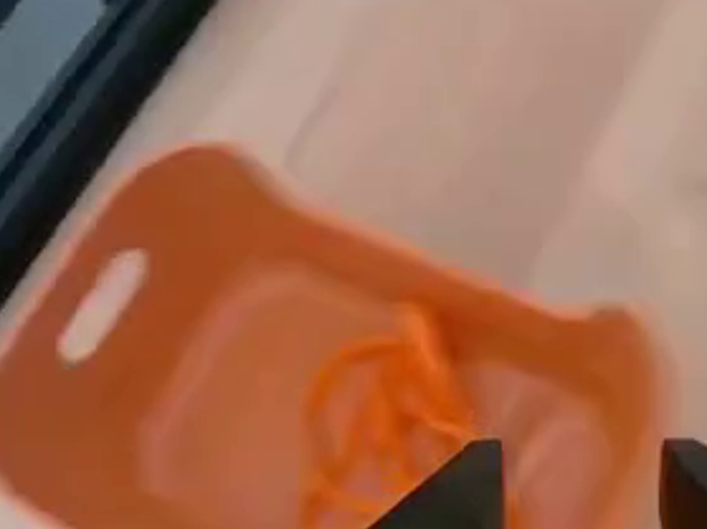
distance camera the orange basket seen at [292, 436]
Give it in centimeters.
About 24.7 centimeters
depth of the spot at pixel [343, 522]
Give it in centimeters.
About 23.0 centimeters
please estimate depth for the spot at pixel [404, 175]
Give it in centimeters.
About 28.0 centimeters
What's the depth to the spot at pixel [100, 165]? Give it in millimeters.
About 312 millimeters
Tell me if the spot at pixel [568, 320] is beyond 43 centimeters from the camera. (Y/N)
N
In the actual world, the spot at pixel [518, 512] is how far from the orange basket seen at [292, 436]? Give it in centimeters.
About 7.1 centimeters
